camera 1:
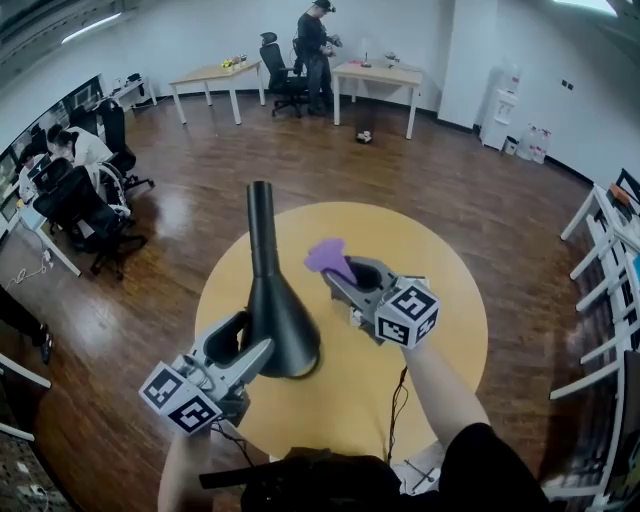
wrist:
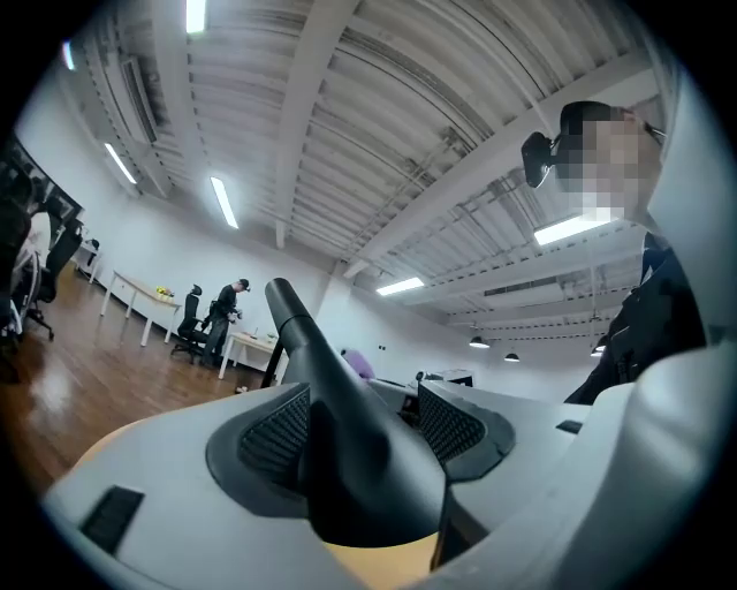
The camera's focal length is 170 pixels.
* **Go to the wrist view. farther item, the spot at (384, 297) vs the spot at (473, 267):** spot at (384, 297)
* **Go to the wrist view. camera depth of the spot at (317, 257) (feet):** 12.2
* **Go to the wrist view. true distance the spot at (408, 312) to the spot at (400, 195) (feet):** 10.5
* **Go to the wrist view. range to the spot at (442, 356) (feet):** 16.2
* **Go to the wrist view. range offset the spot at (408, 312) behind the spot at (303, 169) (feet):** 8.8
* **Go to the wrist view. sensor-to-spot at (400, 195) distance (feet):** 6.4
